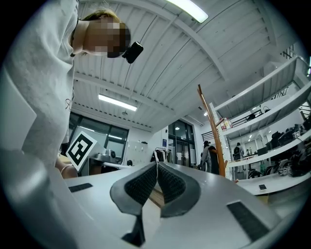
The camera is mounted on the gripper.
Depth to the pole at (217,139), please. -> 37.3 cm
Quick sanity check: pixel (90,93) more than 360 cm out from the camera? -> Nope
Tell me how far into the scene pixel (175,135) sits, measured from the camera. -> 507.3 cm
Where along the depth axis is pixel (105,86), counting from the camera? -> 165.2 cm
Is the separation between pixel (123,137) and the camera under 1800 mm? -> Nope
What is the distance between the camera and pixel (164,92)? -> 199.4 cm
